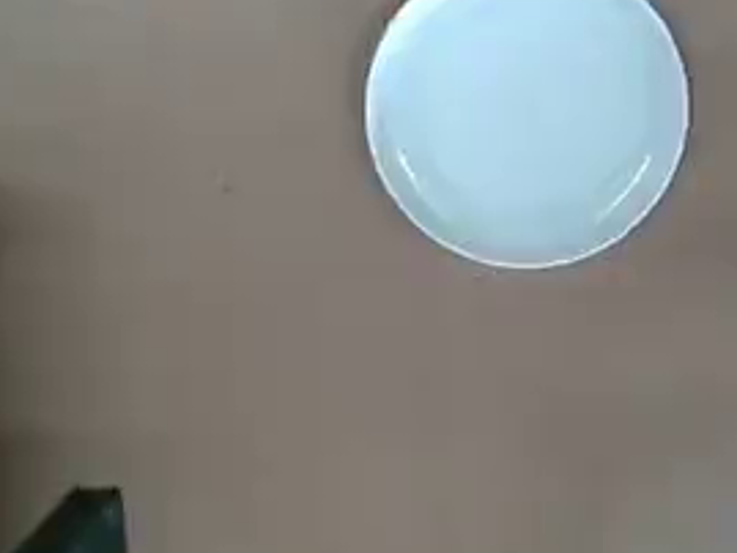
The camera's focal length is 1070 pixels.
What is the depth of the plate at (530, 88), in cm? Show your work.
Real size ≈ 18.5 cm
Edges: (365, 108), (689, 108)
Size in the image = 689 - 365 = 324 px
Depth = focal length × real size / size in the image = 1070 × 18.5 / 324 = 61.1 cm
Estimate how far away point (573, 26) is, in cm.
60.7
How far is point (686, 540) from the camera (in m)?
0.683
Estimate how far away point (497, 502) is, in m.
0.677
